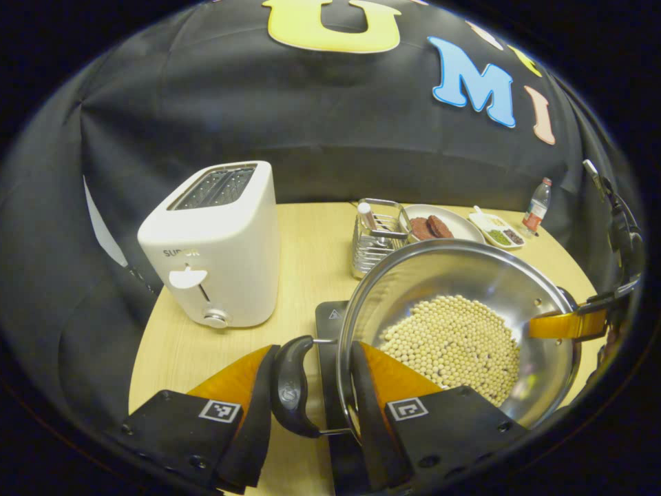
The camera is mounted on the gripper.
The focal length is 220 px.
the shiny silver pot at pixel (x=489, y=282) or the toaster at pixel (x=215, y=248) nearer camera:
the toaster
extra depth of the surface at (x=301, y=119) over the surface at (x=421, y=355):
23.5 cm
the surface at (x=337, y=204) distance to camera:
59.2 cm
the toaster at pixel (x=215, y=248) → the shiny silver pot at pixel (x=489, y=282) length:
32.4 cm
